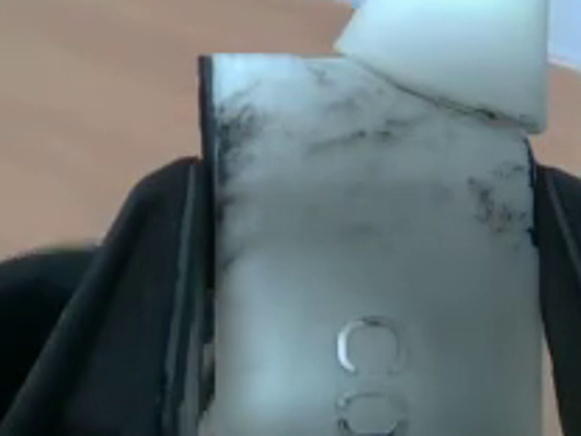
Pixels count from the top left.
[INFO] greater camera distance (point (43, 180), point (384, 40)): Point (43, 180).
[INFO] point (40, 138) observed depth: 26 inches.
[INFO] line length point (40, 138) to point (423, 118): 22 inches.
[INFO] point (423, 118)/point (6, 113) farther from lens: Point (6, 113).
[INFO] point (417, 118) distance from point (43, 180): 21 inches.
